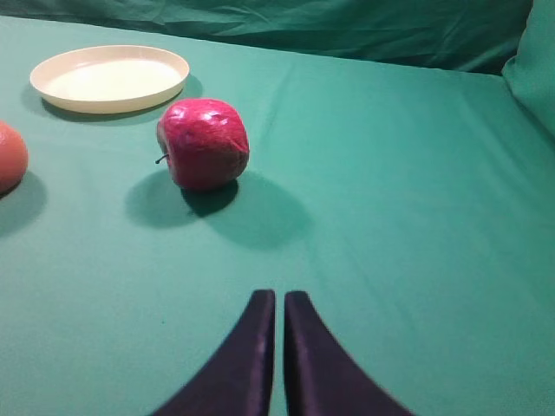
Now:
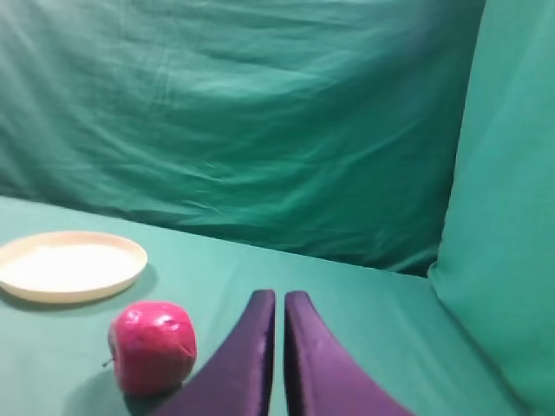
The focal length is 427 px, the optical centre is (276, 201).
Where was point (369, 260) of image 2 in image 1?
[436, 60]
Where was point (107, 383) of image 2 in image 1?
[165, 180]
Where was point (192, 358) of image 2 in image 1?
[245, 154]
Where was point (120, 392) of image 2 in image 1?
[177, 187]
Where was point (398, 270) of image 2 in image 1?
[469, 69]
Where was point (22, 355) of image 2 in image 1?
[79, 160]
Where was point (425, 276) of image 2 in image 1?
[499, 73]
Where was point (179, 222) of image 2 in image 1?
[218, 32]
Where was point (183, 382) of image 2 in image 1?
[237, 180]
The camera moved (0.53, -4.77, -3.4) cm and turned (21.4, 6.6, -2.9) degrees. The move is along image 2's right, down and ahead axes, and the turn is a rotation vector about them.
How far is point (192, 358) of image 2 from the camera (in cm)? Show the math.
Match in image 1: (245, 154)
Lens distortion: small
With the camera's turn undone = (245, 154) rotated by (-21.4, -6.6, 2.9) degrees = (191, 314)
Parallax in y = 314 - 358 = -44 px
Pixels from centre = 314 - 201 = 113 px
Depth = (focal length * move down - pixels from centre * move ahead) / parallax = (427 * (-4.77) - 113 * (-3.4)) / (-44) = (-2036.79 - (-384.2)) / (-44) = -1652.59 / (-44) = 37.6 cm
